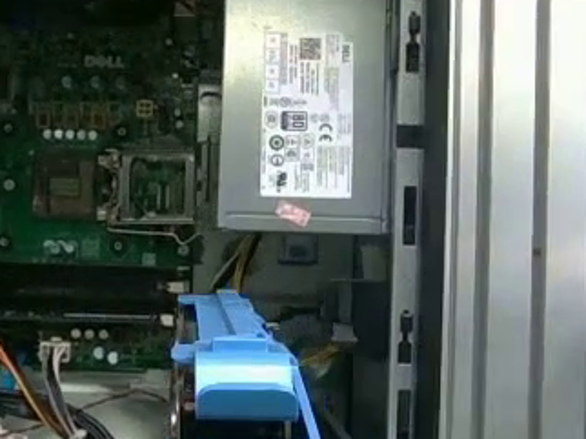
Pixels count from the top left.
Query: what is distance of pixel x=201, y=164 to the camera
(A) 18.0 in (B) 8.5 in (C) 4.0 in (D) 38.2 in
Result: A
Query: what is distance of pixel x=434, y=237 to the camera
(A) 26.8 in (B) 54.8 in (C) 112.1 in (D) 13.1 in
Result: D
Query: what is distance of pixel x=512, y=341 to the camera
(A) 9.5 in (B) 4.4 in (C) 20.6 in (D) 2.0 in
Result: C
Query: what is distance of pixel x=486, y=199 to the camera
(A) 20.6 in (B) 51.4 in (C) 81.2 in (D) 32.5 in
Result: A
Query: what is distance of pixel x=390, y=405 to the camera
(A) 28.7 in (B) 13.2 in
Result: B
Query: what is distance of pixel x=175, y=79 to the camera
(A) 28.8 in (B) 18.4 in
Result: B
